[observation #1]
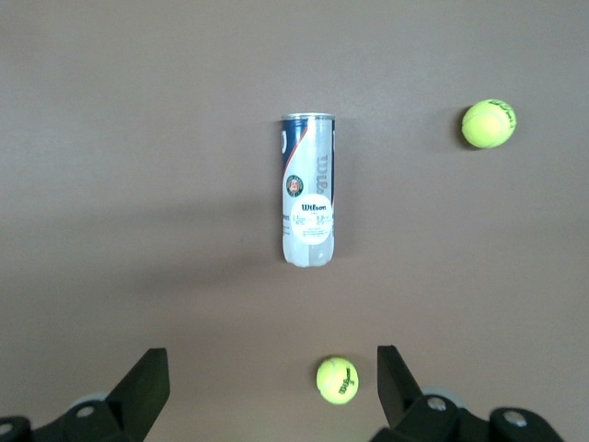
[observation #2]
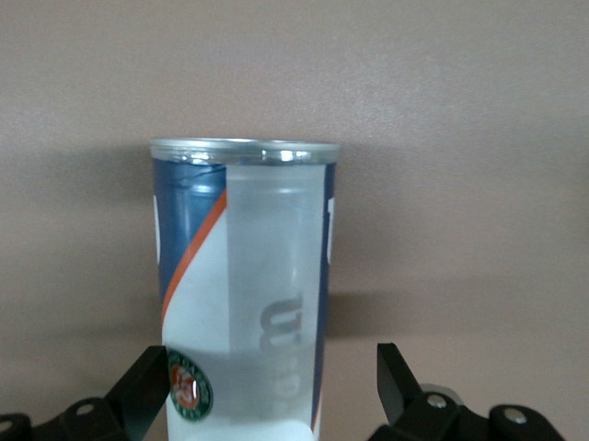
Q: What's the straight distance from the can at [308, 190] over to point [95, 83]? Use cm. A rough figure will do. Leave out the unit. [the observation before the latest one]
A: 35
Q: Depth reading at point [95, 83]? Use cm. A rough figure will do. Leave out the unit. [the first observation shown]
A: 52
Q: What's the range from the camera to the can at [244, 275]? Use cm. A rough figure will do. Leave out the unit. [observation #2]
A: 13
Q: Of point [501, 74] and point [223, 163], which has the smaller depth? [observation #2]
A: point [223, 163]
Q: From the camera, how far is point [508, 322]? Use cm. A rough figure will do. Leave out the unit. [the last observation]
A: 21
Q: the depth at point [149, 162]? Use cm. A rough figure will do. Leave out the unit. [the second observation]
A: 19
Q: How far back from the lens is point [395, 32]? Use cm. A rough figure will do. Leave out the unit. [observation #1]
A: 51
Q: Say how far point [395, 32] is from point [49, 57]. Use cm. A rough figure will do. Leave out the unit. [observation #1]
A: 50
